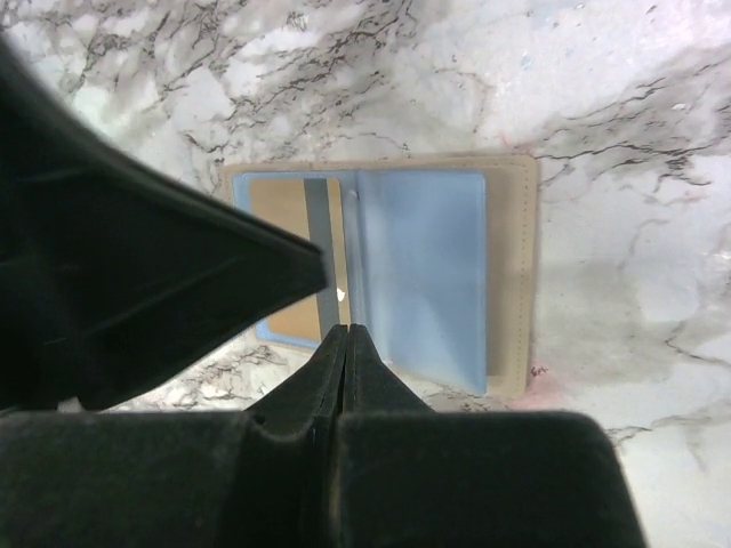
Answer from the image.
Seen from the camera, which is farther off, the spot at pixel (370, 19) or the spot at pixel (139, 176)?
the spot at pixel (370, 19)
In the actual world, the spot at pixel (705, 98) is how far from the spot at pixel (139, 176)?
approximately 171 millimetres
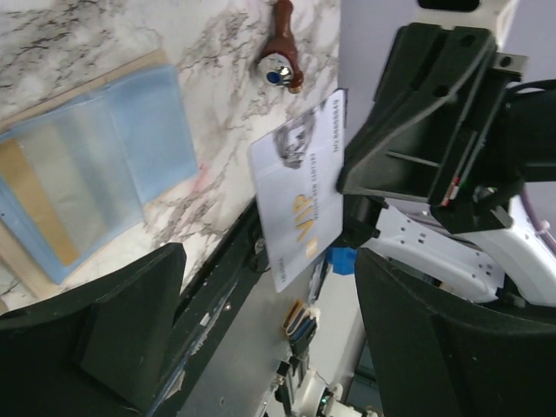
Seen from the camera, which is farther off, the spot at pixel (88, 127) or the spot at pixel (220, 16)?
the spot at pixel (220, 16)
In the actual world, the spot at pixel (254, 166) is how far from the spot at pixel (112, 162)?
approximately 151 millimetres
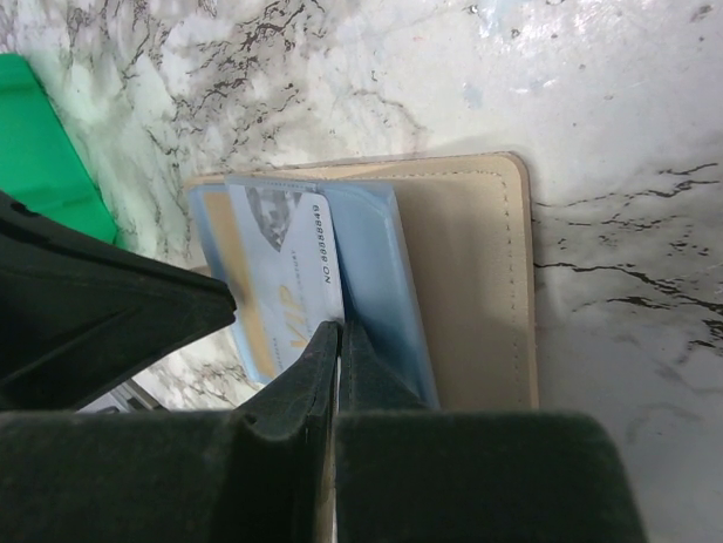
Seen from the camera, which is farther off, the spot at pixel (649, 440) or the spot at pixel (127, 290)?
the spot at pixel (127, 290)
In the actual world, the spot at pixel (649, 440) is how far from the spot at pixel (163, 161)?
approximately 217 millimetres
